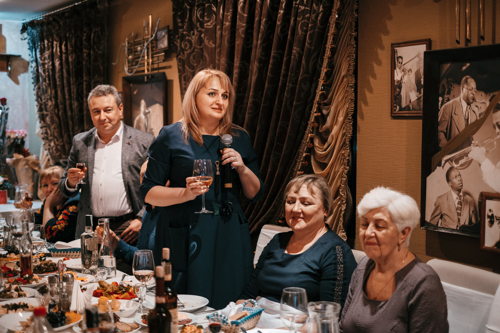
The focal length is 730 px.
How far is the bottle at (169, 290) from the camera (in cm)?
251.0
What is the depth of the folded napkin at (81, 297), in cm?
286.3
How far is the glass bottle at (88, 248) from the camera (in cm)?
351.9
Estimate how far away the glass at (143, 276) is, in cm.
294.2
